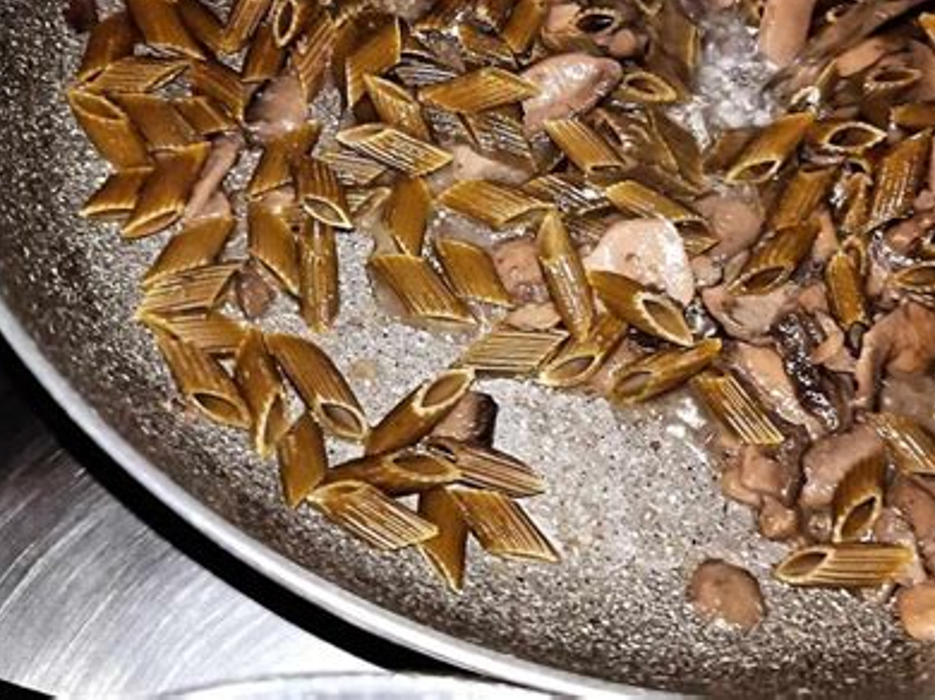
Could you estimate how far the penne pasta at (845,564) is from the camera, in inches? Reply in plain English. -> The penne pasta at (845,564) appears at a camera distance of 28.3 inches.
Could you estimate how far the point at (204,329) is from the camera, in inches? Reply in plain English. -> The point at (204,329) appears at a camera distance of 28.8 inches.
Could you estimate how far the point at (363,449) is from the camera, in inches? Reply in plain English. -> The point at (363,449) appears at a camera distance of 28.7 inches.
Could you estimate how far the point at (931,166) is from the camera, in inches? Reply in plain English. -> The point at (931,166) appears at a camera distance of 31.0 inches.
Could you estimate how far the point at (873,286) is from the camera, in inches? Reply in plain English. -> The point at (873,286) appears at a camera distance of 30.6 inches.
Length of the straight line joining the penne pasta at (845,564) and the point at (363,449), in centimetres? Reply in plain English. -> The Euclidean distance from the penne pasta at (845,564) to the point at (363,449) measures 13.9 centimetres.
